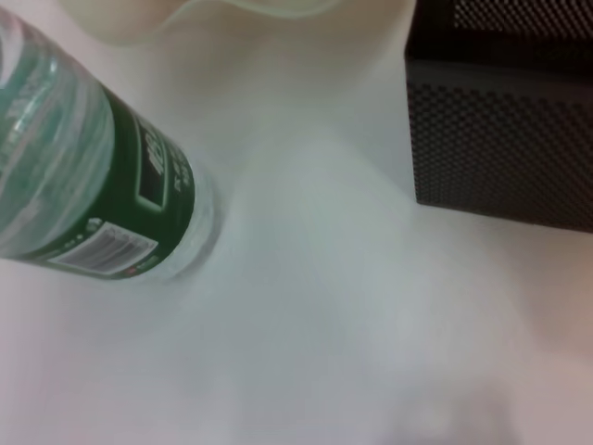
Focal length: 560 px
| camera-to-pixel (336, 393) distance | 19.9 cm |
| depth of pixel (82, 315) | 22.9 cm |
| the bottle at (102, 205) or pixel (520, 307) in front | The bottle at (102, 205) |
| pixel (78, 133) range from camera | 13.9 cm |
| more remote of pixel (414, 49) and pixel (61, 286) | Pixel (61, 286) |
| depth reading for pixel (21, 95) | 12.4 cm |
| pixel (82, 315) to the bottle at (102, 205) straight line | 9.4 cm |
